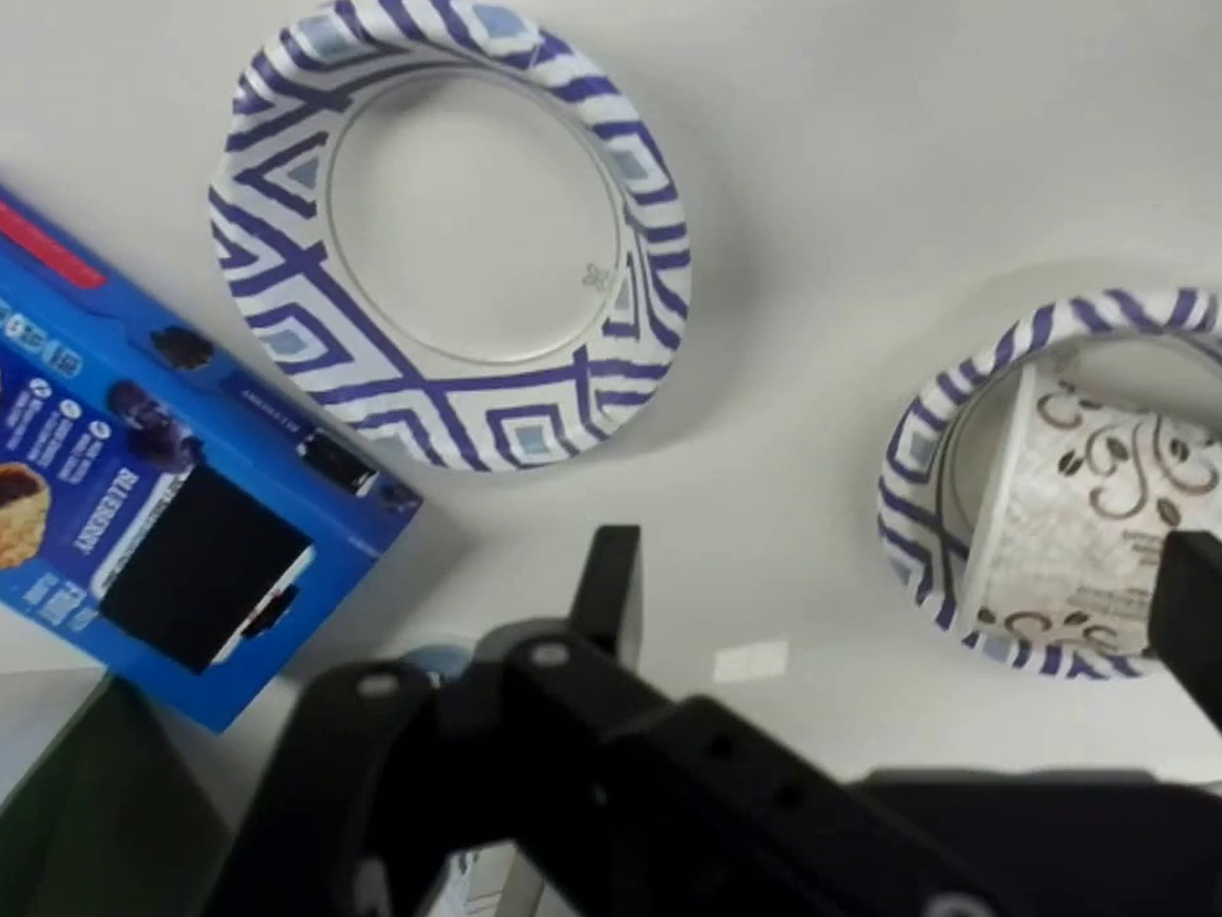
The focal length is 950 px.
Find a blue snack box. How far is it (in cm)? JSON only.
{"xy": [113, 478], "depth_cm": 34.5}
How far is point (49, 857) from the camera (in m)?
0.453
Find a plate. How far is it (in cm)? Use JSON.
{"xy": [453, 253], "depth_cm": 32.7}
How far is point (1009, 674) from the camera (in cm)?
39.9
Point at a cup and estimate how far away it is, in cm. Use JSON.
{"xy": [1117, 474], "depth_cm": 25.5}
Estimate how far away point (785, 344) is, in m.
0.331
